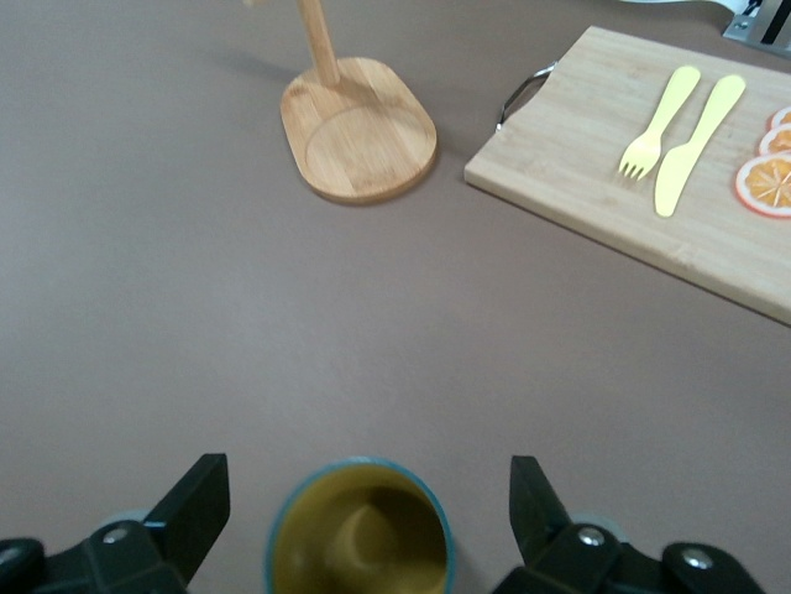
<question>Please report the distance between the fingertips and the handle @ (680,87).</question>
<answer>About 17.5 in straight-line.</answer>
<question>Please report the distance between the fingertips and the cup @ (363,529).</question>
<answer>About 5.7 in straight-line.</answer>
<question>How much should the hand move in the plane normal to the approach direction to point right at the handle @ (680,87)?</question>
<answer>It's 10.2 in right and 9.0 in up in the gripper's frame.</answer>
